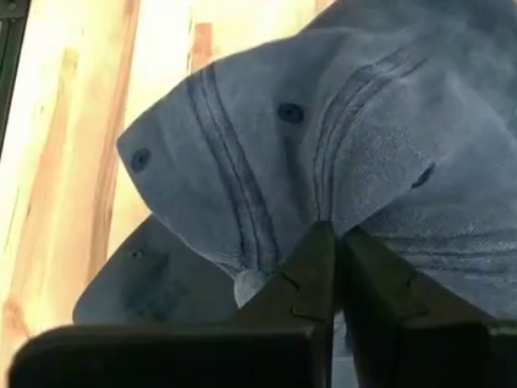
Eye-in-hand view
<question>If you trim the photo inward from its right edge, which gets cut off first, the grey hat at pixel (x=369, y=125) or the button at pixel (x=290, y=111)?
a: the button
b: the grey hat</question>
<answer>b</answer>
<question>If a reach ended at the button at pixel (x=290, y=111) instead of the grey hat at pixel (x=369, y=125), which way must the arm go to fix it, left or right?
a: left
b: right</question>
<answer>b</answer>
